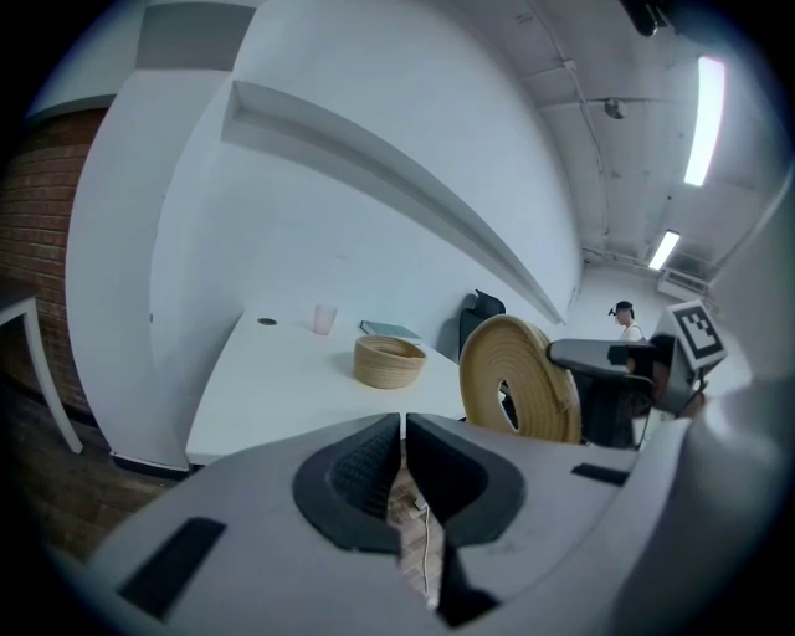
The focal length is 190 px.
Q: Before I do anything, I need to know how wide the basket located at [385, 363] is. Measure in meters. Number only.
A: 0.176
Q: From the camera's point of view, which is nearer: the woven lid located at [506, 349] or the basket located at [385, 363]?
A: woven lid
